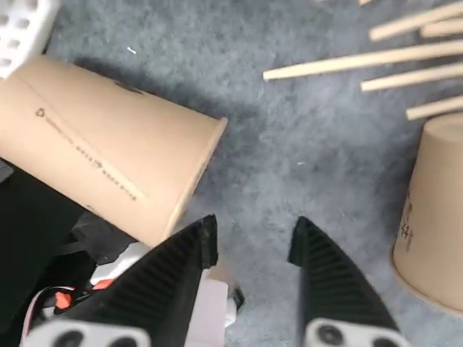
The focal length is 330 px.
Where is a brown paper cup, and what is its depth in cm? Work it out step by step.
Position in the image: (428, 249)
Opposite edges: (427, 122), (427, 301)
Size in the image = 301 − 122 = 179 px
Real size ≈ 9.0 cm
Depth = focal length × real size ÷ size in the image = 330 × 9.0 ÷ 179 = 16.6 cm
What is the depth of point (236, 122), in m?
0.185
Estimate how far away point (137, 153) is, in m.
0.140
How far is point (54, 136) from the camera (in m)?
0.145
